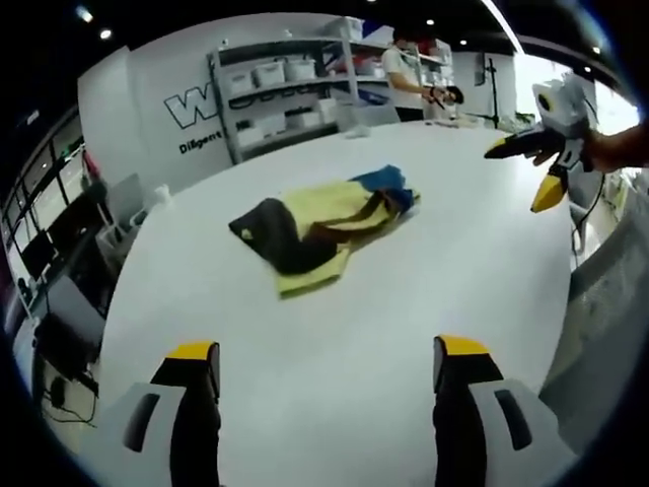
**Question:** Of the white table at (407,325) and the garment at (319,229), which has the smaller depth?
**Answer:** the white table

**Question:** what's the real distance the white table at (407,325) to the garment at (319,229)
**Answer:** 15.9 cm

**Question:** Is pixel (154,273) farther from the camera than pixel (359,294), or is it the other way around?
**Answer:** pixel (154,273)

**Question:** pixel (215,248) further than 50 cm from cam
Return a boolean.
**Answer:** false

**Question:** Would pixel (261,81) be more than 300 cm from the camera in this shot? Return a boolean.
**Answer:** false

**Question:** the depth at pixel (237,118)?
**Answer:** 212.8 cm

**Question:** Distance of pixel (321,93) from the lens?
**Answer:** 257.7 cm

